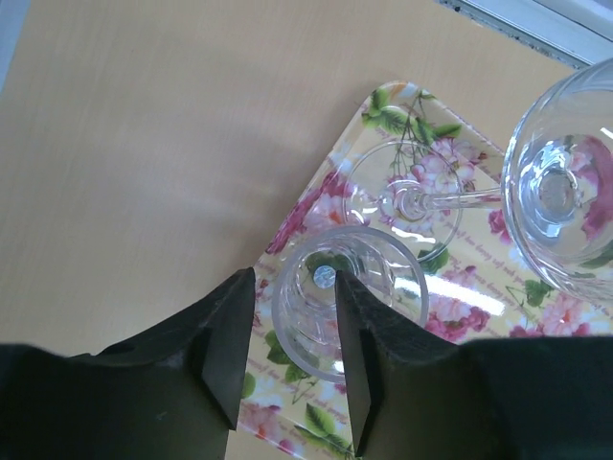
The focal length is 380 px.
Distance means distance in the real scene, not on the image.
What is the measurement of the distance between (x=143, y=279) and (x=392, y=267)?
0.143m

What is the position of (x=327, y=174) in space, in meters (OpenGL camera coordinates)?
(0.010, 0.034, -0.209)

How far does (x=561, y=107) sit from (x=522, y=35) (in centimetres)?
19.1

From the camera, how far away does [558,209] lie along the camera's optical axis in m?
0.096

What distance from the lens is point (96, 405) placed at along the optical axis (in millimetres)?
45

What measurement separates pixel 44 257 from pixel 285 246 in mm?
130

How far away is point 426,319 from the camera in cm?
22.9

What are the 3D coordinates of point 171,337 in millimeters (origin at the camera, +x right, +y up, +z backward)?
(-30, -22, -81)

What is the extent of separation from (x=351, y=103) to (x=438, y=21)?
73 mm

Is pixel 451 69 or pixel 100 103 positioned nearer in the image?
pixel 100 103

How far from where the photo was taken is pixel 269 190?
0.214 metres

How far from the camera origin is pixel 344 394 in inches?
8.96

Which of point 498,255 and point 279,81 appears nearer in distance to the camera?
point 279,81

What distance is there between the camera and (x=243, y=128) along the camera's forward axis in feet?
0.686

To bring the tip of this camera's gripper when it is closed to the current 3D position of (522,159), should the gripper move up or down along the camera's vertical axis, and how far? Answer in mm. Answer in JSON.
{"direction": "up", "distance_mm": 35}

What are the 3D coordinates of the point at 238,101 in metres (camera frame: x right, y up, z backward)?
(-0.039, 0.074, -0.207)

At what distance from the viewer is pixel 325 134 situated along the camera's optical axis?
8.48 inches

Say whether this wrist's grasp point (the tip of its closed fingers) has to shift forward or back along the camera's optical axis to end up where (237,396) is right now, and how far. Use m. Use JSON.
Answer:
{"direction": "back", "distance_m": 0.038}

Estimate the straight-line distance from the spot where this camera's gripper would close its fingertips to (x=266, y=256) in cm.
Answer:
5.7

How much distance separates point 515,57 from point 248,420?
0.895ft

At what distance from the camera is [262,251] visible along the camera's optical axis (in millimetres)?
216

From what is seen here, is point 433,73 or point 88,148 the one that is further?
point 433,73

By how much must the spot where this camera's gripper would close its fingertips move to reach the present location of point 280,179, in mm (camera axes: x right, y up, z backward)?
(-11, 48, -65)

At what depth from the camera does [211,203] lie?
0.210m

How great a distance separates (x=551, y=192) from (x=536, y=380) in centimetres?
8.0
